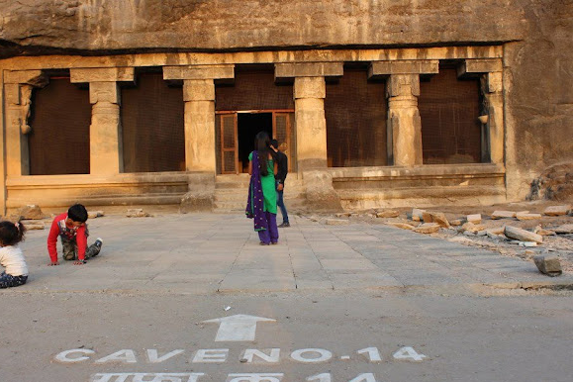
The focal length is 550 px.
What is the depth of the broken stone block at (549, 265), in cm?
475.0
